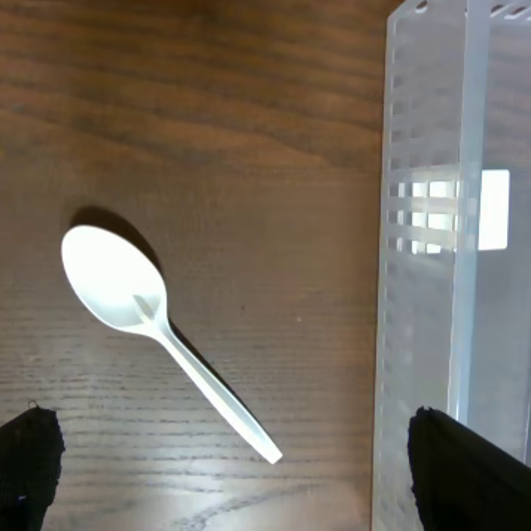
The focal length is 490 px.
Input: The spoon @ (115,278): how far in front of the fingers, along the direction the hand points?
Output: approximately 13.9 cm
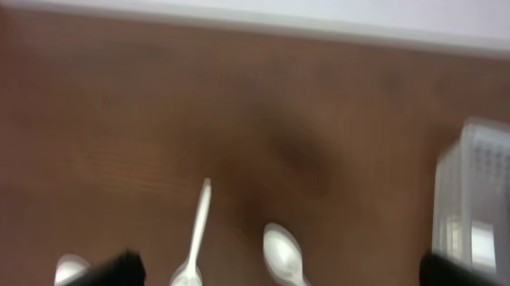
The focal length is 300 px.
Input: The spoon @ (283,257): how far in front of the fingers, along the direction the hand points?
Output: approximately 19.6 cm
